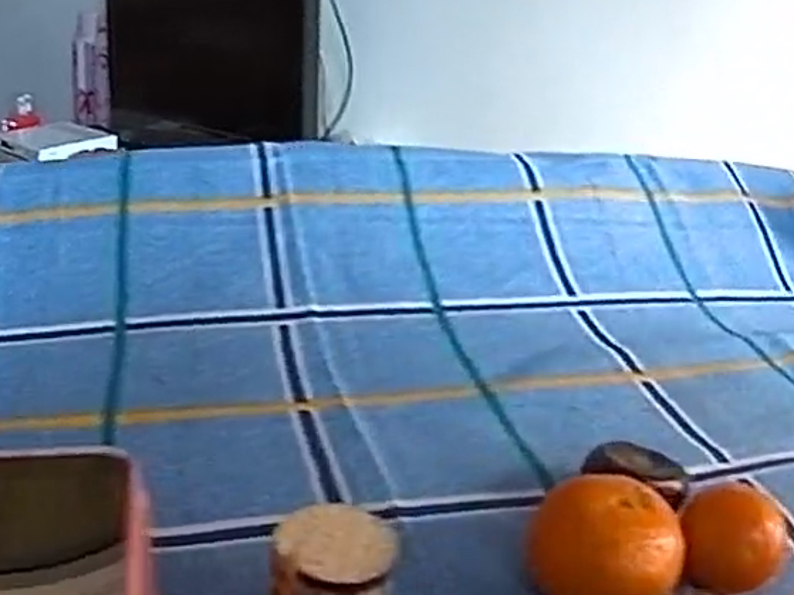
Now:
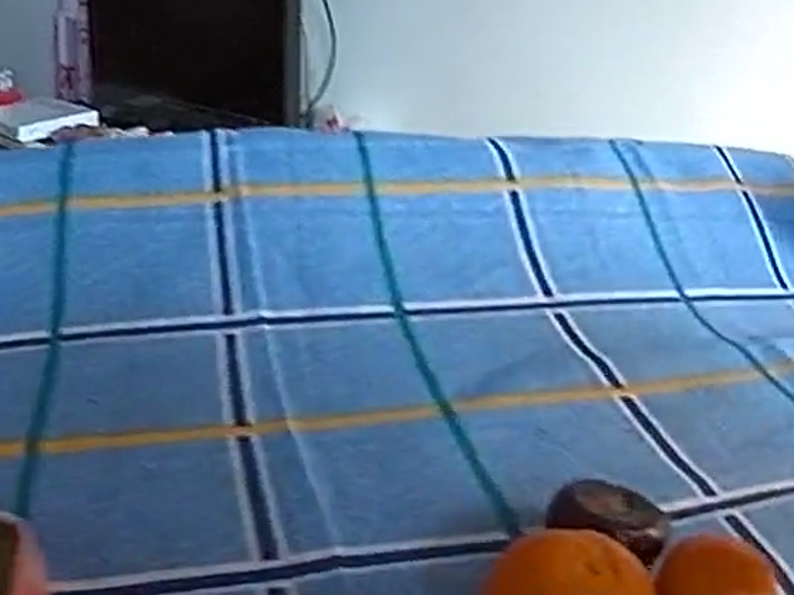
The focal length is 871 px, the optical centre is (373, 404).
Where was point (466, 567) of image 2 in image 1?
[512, 516]
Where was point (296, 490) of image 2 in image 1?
[355, 454]
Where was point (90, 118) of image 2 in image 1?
[108, 142]
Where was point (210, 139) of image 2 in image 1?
[258, 150]
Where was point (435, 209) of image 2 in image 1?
[467, 216]
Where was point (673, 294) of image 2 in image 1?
[686, 295]
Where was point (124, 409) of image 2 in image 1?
[191, 388]
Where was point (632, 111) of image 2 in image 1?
[642, 135]
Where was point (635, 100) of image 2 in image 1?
[645, 124]
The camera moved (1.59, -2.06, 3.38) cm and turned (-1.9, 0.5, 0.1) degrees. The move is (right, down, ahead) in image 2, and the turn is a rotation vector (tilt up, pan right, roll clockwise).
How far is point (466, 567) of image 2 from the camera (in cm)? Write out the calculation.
Match in image 1: (512, 516)
Lens distortion: small
Corrected for the turn = (512, 516) rotated by (1.9, -0.5, -0.1) degrees = (504, 486)
Shift in y = 486 - 567 = -81 px
Pixels from centre = 486 - 404 = 82 px
Depth = (focal length * move down - pixels from centre * move ahead) / shift = (871 * (-2.06) - 82 * 3.38) / (-81) = (-1794.26 - 277.16) / (-81) = -2071.42 / (-81) = 25.6 cm
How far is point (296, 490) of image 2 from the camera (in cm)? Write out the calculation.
Match in image 1: (355, 454)
Lens distortion: small
Corrected for the turn = (355, 454) rotated by (1.9, -0.5, -0.1) degrees = (347, 425)
Shift in y = 425 - 490 = -65 px
Pixels from centre = 425 - 404 = 21 px
Depth = (focal length * move down - pixels from centre * move ahead) / shift = (871 * (-2.06) - 21 * 3.38) / (-65) = (-1794.26 - 70.98) / (-65) = -1865.24 / (-65) = 28.7 cm
